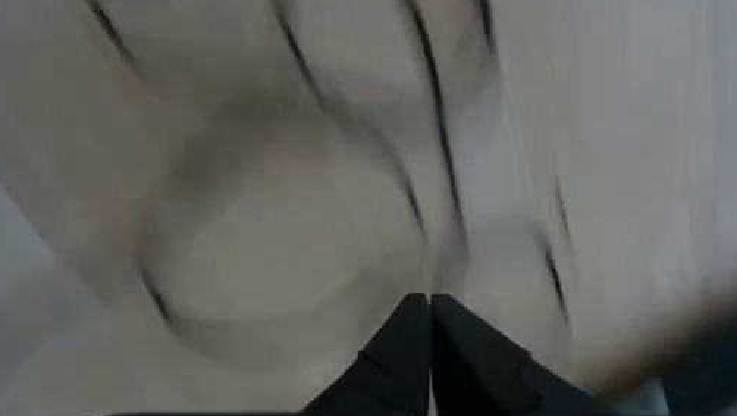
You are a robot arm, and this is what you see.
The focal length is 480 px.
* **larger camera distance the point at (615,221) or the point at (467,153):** the point at (615,221)
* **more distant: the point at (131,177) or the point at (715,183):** the point at (715,183)
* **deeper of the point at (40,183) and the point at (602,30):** the point at (602,30)
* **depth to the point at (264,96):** 155 mm
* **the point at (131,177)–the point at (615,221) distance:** 204 mm
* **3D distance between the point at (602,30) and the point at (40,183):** 202 mm
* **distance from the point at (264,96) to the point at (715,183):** 225 mm
